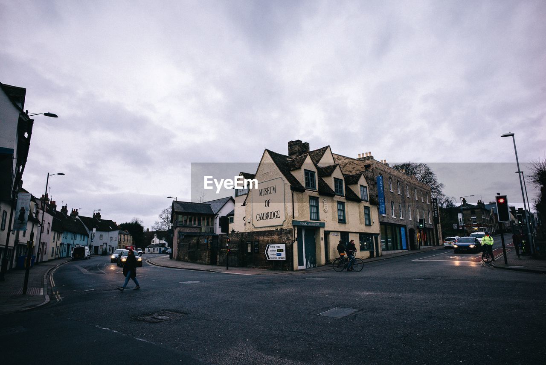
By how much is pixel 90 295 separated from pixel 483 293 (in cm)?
1341

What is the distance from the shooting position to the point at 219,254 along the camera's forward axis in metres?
27.8

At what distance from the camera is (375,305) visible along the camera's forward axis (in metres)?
7.76

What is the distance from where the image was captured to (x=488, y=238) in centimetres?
1905

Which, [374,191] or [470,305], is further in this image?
[374,191]

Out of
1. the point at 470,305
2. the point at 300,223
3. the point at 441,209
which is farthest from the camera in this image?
the point at 441,209

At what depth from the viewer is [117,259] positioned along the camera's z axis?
31.7 meters

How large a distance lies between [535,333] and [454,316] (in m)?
1.42

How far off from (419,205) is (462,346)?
43.0 m

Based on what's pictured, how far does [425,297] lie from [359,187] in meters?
21.7

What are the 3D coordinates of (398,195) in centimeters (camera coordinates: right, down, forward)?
(1573, 166, 3806)

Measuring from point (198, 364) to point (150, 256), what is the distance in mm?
57204

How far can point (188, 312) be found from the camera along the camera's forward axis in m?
7.81

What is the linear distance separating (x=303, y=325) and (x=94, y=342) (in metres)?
3.93

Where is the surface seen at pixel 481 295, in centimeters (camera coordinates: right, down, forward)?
(565, 306, 823)

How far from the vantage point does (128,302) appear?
962 cm

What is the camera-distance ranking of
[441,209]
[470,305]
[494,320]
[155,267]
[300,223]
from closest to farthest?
[494,320] < [470,305] < [300,223] < [155,267] < [441,209]

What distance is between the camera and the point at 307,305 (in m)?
8.12

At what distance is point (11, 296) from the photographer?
1198cm

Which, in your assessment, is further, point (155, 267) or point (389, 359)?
point (155, 267)

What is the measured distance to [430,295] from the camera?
8.70 metres

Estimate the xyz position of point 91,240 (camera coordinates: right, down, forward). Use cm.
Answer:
(-4499, 1428, 7538)

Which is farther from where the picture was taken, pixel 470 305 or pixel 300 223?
pixel 300 223
